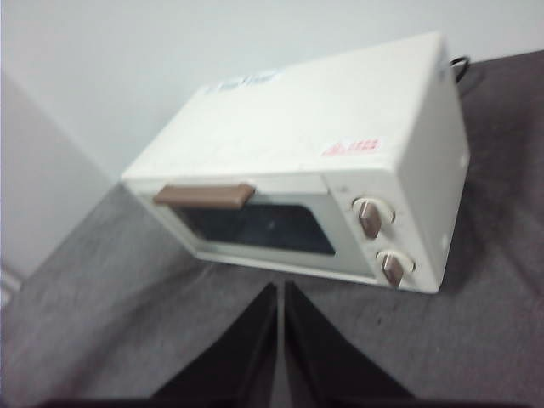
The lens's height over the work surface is thirty-nine centimetres.
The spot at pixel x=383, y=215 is fifteen centimetres above the work surface.
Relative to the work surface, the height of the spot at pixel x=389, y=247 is ten centimetres.
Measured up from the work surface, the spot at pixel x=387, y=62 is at twenty centimetres.
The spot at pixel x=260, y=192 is seventeen centimetres above the work surface.
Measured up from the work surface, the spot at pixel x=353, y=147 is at twenty centimetres.
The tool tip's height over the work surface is twenty-nine centimetres.
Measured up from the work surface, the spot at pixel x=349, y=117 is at twenty centimetres.
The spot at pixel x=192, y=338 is zero centimetres above the work surface.
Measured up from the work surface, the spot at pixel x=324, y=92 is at twenty centimetres.
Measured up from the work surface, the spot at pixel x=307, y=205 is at fifteen centimetres.
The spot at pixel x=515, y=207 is zero centimetres above the work surface.
